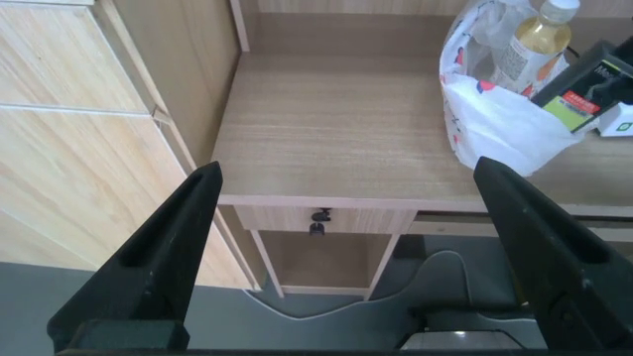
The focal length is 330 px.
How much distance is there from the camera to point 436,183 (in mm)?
476

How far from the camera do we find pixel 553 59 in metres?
0.464

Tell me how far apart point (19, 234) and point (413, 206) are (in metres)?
0.927

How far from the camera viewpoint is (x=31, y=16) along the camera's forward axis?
304 mm

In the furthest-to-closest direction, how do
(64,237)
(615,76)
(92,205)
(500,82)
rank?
(64,237), (92,205), (500,82), (615,76)

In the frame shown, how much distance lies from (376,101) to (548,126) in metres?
0.250

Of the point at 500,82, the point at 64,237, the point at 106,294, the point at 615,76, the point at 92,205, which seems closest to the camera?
the point at 106,294

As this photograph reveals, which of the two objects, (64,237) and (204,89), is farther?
(64,237)

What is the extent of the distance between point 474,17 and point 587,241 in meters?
0.545

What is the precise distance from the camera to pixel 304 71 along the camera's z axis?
612 mm

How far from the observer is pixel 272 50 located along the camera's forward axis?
64.9 cm

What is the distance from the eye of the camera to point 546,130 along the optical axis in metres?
0.428

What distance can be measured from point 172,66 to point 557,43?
506mm

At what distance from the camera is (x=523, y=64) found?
0.475 metres

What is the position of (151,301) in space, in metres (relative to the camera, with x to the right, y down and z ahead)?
(-0.040, 0.030, 0.078)

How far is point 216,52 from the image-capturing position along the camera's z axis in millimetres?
553

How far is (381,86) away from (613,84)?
1.030 feet

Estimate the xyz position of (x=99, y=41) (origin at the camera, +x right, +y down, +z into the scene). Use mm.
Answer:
(-208, -131, 319)

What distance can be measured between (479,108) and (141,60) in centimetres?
40.2

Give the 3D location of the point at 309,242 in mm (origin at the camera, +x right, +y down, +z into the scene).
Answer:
(-25, 207, 1049)

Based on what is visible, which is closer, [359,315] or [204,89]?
[204,89]

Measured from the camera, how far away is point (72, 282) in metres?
1.142

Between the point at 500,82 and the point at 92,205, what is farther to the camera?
the point at 92,205
